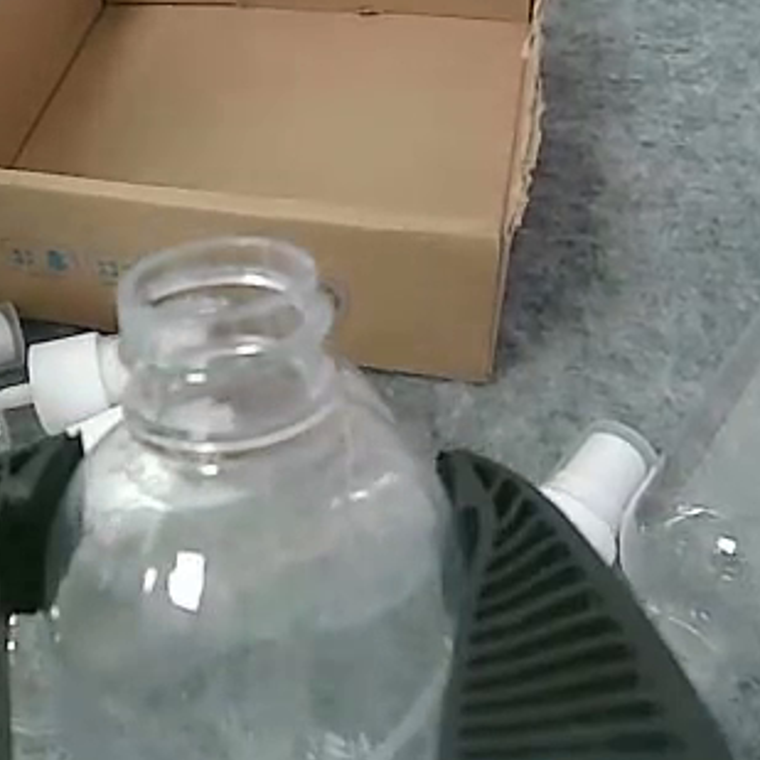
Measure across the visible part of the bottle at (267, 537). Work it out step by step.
Actual size ≈ 4.0 cm
Edges: (52, 537), (448, 537)
Size in the image = 448 - 52 = 396 px
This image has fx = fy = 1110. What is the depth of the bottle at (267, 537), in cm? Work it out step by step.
Depth = focal length * actual size / size in the image = 1110 * 4.0 / 396 = 11.2 cm
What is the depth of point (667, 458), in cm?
24.8
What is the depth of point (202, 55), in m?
0.371
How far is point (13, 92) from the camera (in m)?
0.339
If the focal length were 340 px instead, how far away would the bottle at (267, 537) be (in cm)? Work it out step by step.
Depth = focal length * actual size / size in the image = 340 * 4.0 / 396 = 3.4 cm
